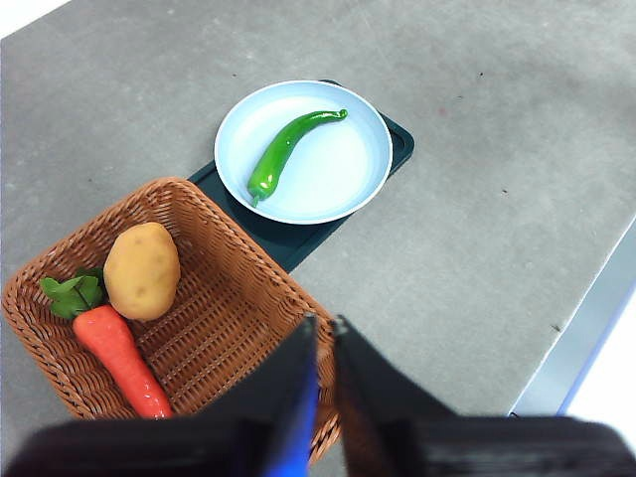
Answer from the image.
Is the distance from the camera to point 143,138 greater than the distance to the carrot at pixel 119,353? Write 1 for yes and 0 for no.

1

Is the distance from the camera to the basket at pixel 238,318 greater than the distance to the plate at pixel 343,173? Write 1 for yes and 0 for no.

0

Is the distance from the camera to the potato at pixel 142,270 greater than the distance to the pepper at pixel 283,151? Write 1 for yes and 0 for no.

0

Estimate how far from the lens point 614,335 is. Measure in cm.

about 44.9 cm

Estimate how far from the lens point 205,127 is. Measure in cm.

about 55.9 cm

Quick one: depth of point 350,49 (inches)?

about 24.7 in

